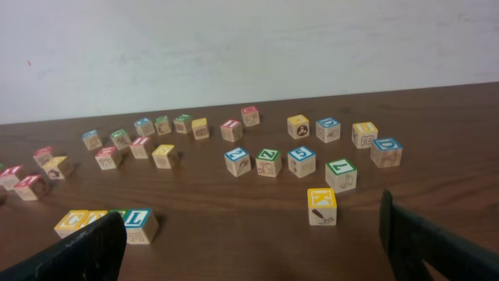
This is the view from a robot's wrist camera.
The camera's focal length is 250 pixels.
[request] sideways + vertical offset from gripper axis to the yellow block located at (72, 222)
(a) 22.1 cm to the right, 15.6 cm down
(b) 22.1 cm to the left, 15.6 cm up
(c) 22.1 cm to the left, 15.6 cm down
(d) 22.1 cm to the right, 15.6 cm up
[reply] c
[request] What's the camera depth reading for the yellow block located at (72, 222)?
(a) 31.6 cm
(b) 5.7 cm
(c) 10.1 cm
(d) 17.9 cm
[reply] a
